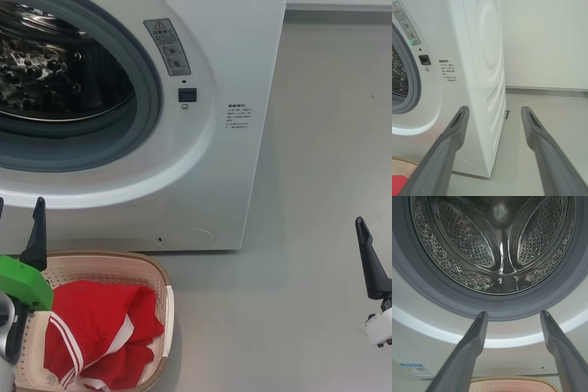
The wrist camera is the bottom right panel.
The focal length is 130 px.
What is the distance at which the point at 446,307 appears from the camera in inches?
11.63

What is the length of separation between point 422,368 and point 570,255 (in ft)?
1.664

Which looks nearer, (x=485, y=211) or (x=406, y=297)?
(x=406, y=297)

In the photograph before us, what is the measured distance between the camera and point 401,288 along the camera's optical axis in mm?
271

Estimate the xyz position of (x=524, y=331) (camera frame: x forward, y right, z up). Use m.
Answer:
(0.305, 0.083, -0.090)

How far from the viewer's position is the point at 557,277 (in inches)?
8.87

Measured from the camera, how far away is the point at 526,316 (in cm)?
28.8

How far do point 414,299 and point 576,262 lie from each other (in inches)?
12.15

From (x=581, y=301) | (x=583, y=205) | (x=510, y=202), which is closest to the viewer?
(x=583, y=205)

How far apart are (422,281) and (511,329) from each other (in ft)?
0.674

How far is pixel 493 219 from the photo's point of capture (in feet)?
1.532

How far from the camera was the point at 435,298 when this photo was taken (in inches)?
11.19

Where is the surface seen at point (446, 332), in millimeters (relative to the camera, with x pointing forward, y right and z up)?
(330, -103, -92)

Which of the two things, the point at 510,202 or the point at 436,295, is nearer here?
the point at 436,295

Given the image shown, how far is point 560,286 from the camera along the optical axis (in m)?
0.237

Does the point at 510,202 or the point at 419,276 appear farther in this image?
the point at 510,202

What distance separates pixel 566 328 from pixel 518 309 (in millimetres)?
121

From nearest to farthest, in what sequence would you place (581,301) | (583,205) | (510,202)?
(583,205) < (581,301) < (510,202)

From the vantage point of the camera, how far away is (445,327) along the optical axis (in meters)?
0.321

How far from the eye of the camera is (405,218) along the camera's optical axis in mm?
241

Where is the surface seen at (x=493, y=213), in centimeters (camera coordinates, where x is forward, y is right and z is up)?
(45.3, 1.4, 26.7)

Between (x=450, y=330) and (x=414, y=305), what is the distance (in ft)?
0.303

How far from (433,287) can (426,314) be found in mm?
72
